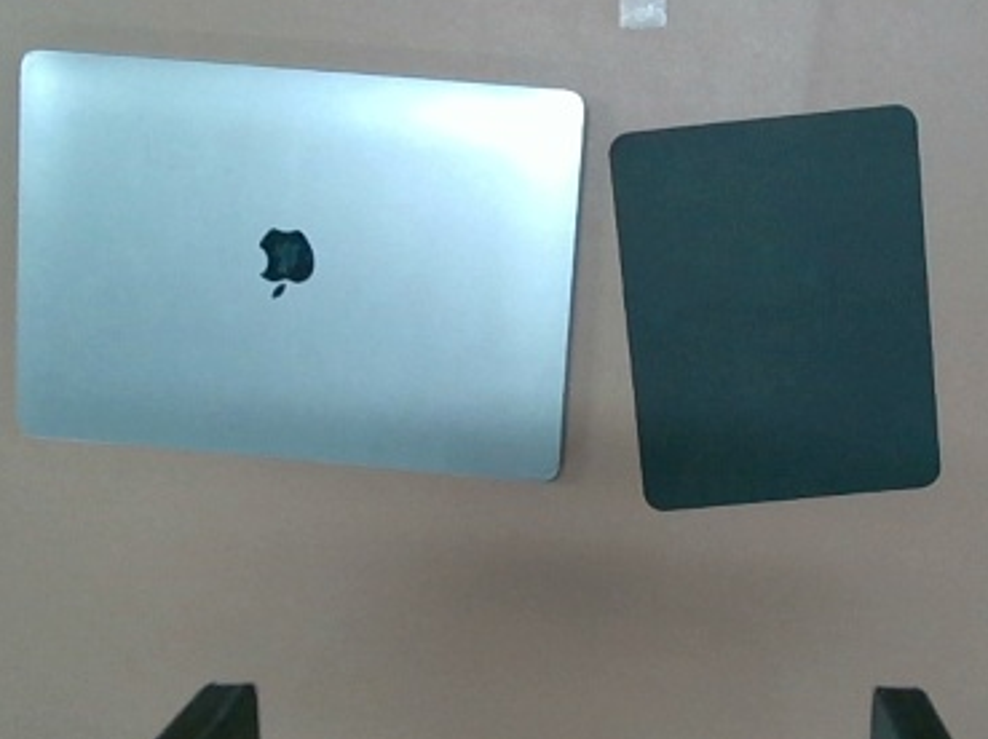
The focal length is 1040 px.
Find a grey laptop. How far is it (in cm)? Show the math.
Location: (298, 266)
Edges: (19, 244), (572, 286)
Span in pixels = √((572 - 19)² + (286 - 244)²) = 555 px
Physical span ≈ 30.5 cm
Depth = focal length · physical span / span in pixels = 1040 · 30.5 / 555 = 57.2 cm
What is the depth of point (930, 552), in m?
0.574
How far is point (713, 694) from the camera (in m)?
0.587
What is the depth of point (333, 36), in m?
0.553
